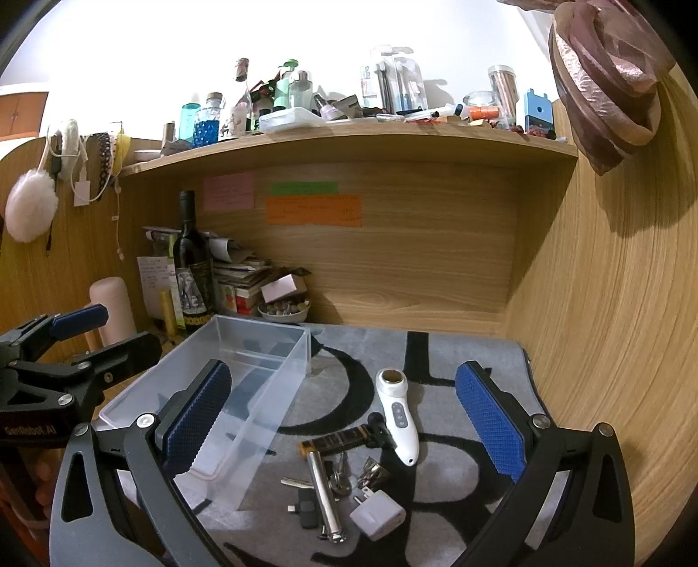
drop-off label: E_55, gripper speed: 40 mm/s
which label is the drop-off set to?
The drop-off label is E_55.
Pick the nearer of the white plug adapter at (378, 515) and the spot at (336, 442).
white plug adapter
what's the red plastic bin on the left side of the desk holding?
No red bin there; it's clear plastic and looks empty
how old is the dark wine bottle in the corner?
Can't tell its age from the photo
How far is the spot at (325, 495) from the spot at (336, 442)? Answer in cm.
7.4
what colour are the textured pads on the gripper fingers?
Blue
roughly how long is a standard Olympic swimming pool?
50 metres
